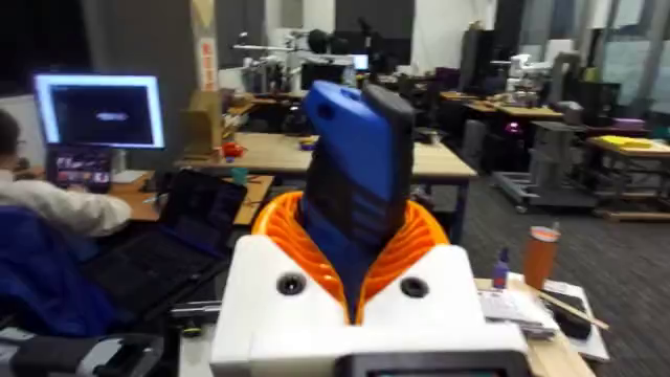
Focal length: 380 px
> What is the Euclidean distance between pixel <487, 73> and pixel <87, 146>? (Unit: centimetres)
About 658.9 cm, straight-line.
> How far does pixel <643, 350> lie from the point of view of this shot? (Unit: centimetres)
I'd estimate 216.6 cm.
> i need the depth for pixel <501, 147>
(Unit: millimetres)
The camera is 5007 mm from pixel <501, 147>.
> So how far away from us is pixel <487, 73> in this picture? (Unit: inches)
Maybe 269.3 in.
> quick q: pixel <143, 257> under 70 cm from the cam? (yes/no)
no
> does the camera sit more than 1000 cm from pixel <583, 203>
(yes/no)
no
